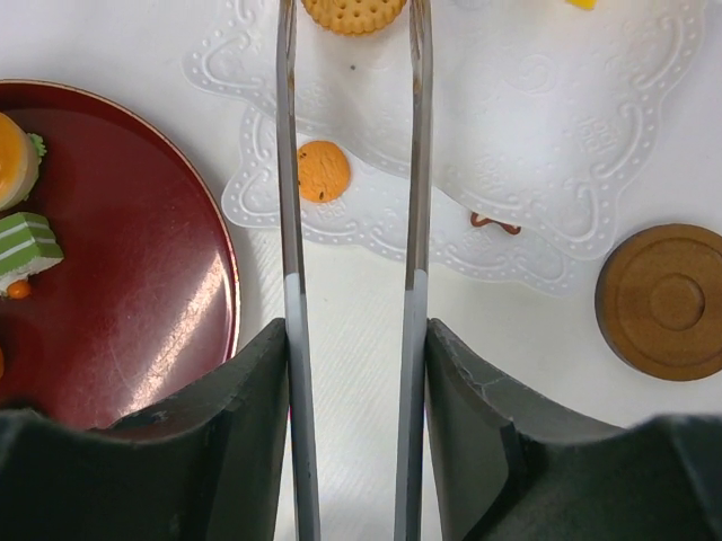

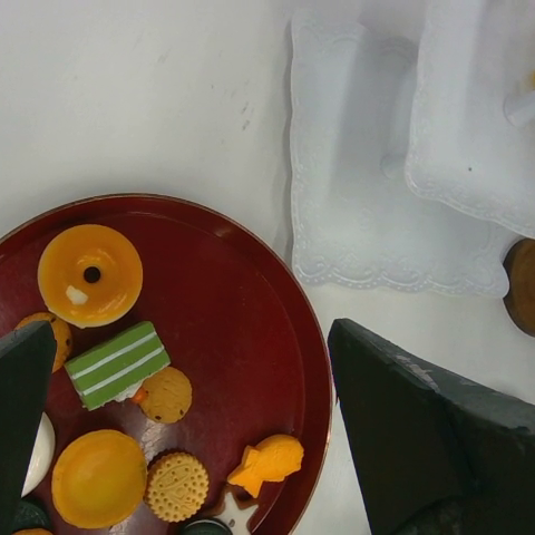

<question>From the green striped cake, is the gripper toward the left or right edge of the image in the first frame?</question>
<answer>Right</answer>
